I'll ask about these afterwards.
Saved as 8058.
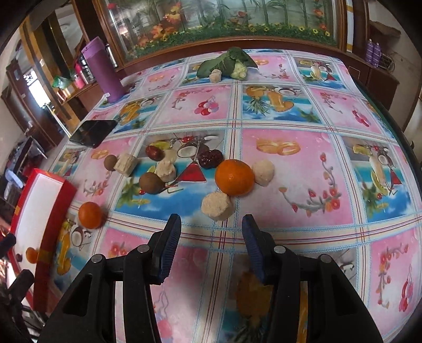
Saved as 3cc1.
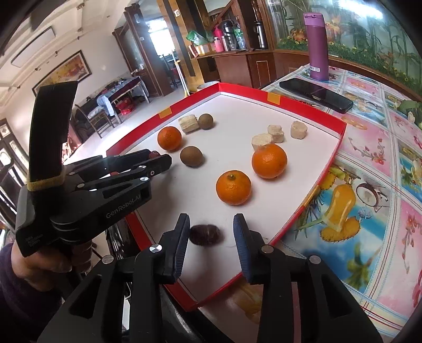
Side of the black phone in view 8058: left.
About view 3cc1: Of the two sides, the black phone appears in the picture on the right.
